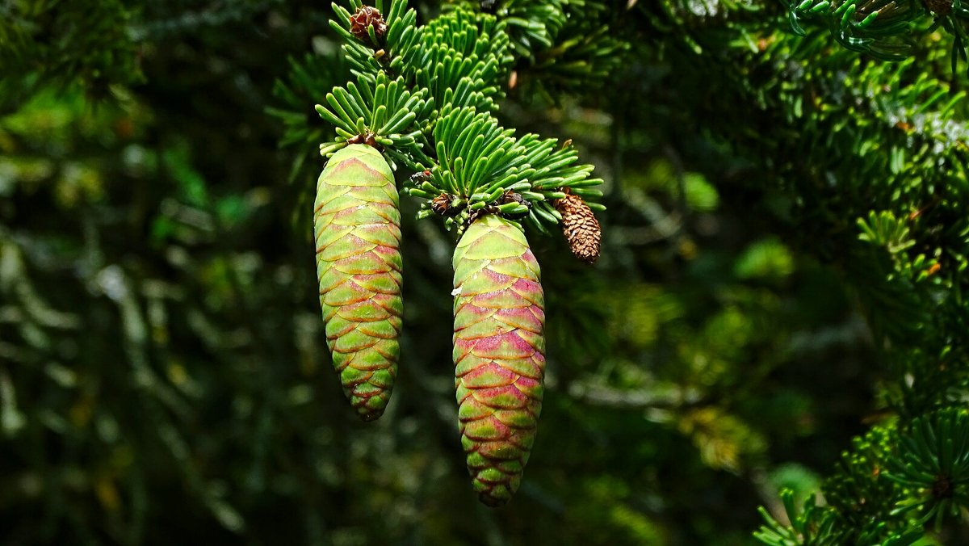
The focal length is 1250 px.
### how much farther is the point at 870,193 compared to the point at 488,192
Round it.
3 inches

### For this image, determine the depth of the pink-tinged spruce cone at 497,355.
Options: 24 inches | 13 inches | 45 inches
13 inches

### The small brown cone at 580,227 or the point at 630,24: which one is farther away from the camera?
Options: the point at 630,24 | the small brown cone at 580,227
the point at 630,24

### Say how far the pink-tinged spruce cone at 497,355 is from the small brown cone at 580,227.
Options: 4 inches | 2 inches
2 inches

